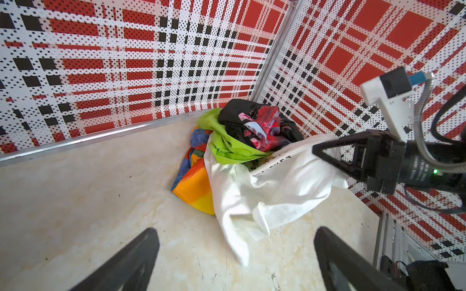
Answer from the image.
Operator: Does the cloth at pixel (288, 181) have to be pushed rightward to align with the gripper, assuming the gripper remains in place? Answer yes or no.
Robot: no
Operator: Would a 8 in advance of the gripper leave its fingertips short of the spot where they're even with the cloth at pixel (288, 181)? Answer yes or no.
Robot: no
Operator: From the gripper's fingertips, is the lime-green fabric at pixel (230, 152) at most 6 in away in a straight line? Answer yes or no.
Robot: no
